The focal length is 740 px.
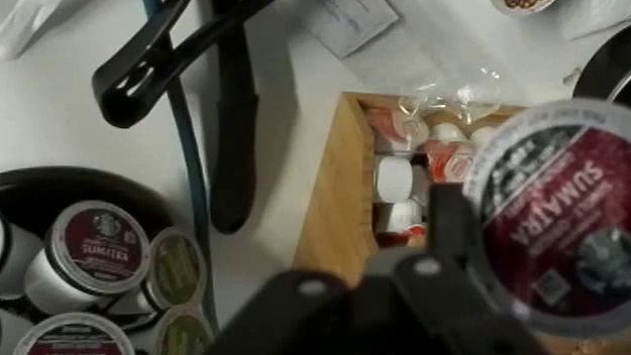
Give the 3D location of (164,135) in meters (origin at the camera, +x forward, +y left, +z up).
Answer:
(0.448, 0.086, 0.025)

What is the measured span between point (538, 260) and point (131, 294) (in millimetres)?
284

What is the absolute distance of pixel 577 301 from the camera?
0.148 metres

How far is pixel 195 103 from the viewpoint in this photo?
17.13 inches

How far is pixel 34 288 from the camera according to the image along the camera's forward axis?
14.63 inches

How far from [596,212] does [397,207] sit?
0.977 ft

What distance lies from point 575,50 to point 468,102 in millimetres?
81

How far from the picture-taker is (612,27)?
0.465 m

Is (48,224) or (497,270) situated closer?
(497,270)

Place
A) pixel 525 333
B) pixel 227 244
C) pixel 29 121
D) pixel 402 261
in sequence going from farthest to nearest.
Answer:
pixel 227 244 → pixel 29 121 → pixel 402 261 → pixel 525 333

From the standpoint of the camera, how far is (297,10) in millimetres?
408

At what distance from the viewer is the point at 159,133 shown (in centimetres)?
44.7

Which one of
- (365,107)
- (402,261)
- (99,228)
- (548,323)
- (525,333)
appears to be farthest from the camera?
(365,107)

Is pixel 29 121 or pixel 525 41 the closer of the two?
pixel 29 121

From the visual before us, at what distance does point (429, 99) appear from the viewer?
18.41 inches

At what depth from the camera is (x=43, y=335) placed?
33.8 cm

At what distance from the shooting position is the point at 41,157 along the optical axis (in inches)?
17.36

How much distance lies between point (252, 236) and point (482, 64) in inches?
7.58

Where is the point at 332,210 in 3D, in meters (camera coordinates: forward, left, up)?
(0.463, -0.011, -0.020)

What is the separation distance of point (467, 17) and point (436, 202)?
31.3cm

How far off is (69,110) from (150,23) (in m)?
0.091

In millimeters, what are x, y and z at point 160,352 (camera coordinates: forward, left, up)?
(380, 74, -85)
